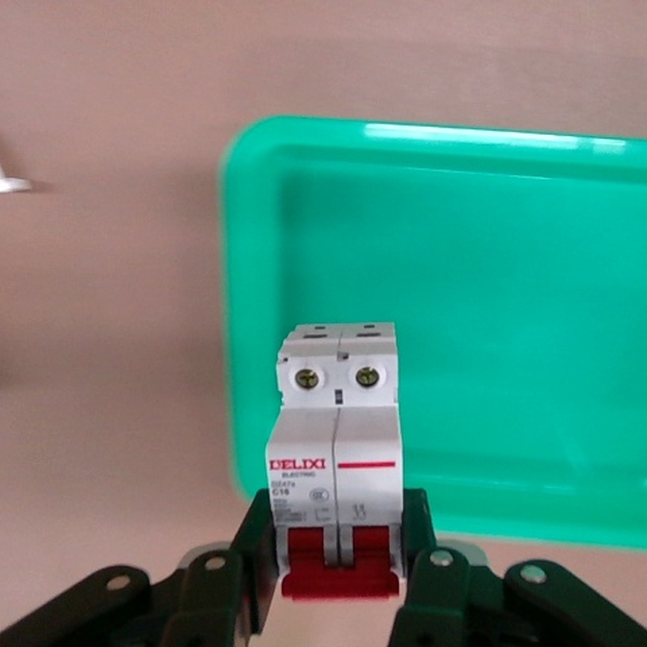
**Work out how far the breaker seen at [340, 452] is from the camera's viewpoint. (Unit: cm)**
The camera is 13.7 cm from the breaker seen at [340, 452].

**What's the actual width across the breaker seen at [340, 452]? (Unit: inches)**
It's about 1.4 in across.

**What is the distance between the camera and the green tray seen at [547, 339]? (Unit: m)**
That's 0.335 m.

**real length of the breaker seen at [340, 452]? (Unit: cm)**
That's around 8.5 cm.

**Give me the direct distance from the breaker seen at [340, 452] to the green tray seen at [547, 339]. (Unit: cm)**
The distance is about 23.3 cm.

